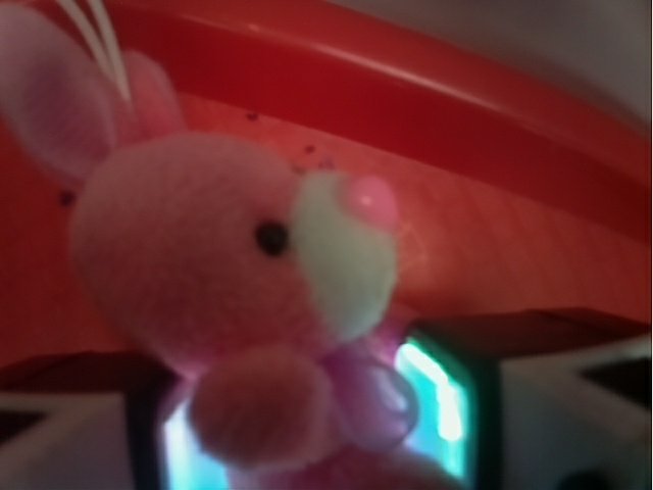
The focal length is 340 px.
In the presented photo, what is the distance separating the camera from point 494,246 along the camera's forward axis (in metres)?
0.094

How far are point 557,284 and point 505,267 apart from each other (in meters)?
0.018

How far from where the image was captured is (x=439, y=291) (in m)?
0.092

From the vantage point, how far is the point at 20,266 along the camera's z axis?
83 mm

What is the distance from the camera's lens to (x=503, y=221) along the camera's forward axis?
0.094 metres

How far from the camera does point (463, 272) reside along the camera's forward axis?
0.093 metres

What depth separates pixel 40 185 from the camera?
0.271 ft

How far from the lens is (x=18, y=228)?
0.082 meters

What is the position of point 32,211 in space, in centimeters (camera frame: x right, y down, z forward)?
(-7.2, -1.0, 8.3)

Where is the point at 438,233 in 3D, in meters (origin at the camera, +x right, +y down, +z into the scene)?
(0.035, -0.005, 0.092)

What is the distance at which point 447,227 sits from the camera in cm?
9.3

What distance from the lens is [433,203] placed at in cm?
9.2

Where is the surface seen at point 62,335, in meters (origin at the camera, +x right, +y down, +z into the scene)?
(-0.064, 0.022, 0.083)
